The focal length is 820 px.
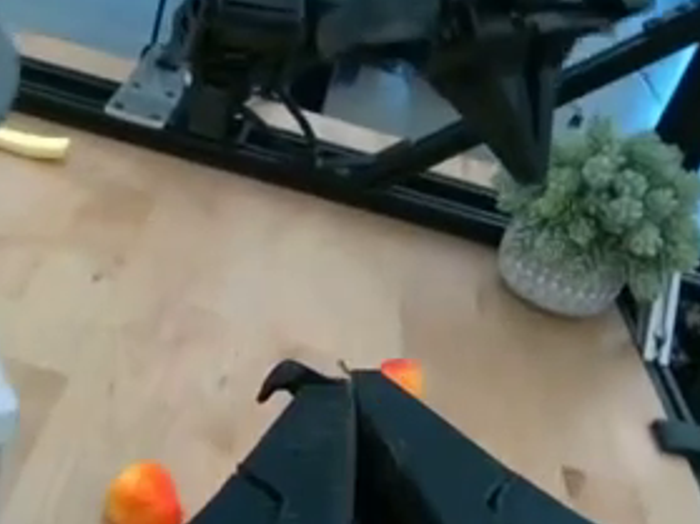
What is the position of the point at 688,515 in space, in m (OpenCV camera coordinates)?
(0.191, 0.145, 0.484)

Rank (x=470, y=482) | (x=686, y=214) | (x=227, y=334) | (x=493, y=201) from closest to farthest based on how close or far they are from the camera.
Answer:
1. (x=470, y=482)
2. (x=227, y=334)
3. (x=686, y=214)
4. (x=493, y=201)

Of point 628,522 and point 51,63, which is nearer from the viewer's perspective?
point 628,522

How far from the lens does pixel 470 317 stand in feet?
1.947

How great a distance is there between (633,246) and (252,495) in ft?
1.685

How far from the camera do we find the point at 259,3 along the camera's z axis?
0.598 m

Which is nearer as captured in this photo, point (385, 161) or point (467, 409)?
point (467, 409)

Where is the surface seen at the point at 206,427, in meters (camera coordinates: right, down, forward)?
(-0.075, 0.086, 0.419)

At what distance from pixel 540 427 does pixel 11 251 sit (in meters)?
0.344

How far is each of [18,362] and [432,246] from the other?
355 mm

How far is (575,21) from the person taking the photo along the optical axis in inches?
15.76

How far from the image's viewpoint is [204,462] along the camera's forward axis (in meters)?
0.399

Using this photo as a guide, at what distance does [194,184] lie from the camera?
0.631m

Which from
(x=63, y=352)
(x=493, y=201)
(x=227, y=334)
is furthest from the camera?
(x=493, y=201)

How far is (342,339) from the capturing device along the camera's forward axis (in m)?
0.521

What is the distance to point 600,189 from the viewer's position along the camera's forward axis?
0.554m

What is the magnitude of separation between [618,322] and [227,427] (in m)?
0.357

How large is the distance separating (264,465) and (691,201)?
54.6 cm

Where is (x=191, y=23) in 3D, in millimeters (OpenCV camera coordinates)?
(-122, -183, 612)

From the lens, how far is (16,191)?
0.545 metres

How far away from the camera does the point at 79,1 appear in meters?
3.293

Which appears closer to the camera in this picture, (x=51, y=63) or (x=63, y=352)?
(x=63, y=352)
